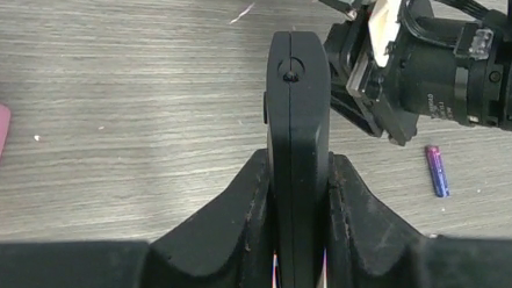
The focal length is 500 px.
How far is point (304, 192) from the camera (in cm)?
10.4
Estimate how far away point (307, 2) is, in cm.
39.7
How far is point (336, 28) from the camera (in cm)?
26.9
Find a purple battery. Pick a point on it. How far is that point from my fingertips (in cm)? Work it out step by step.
Where the fingertips would meet: at (295, 163), depth ≈ 14.9 cm
Purple battery: at (438, 174), depth ≈ 42.7 cm
Ahead = object depth - fingertip depth = 42.7 - 14.9 = 27.8 cm
Right of the fingertips ≈ 11.5 cm
Down from the fingertips ≈ 4.4 cm
Straight-line distance = √(ahead² + right² + down²) = √(27.8² + 11.5² + 4.4²) = 30.4 cm
